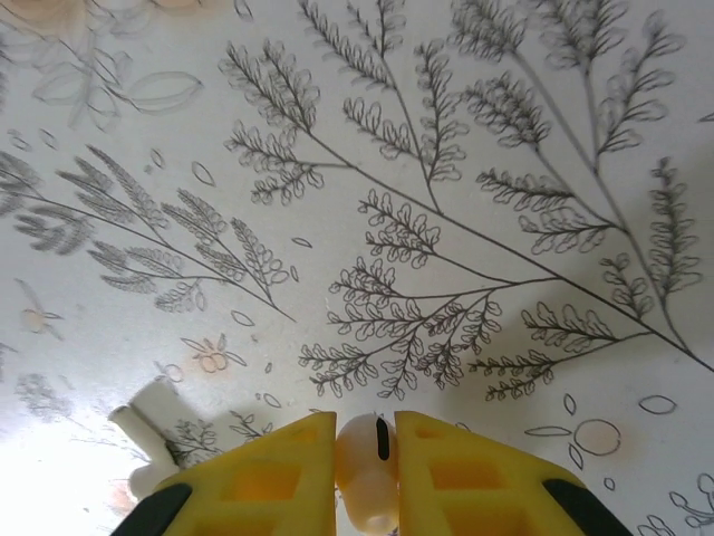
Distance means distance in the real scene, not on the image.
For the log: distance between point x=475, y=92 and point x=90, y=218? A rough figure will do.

They're about 0.10 meters apart.

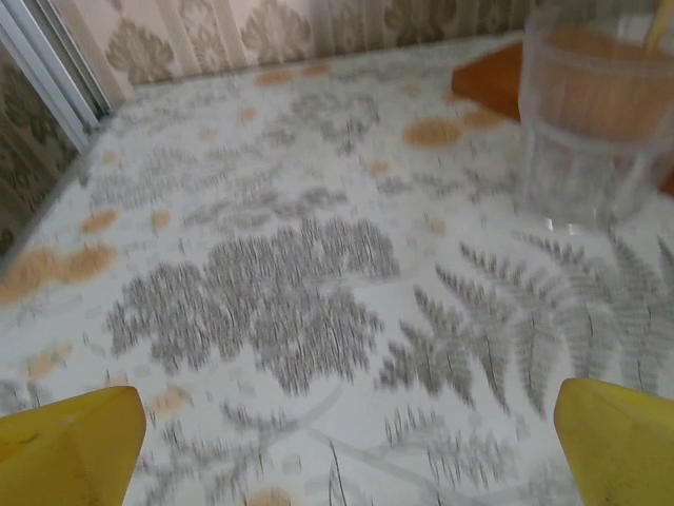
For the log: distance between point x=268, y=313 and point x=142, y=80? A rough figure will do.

They're about 0.36 meters apart.

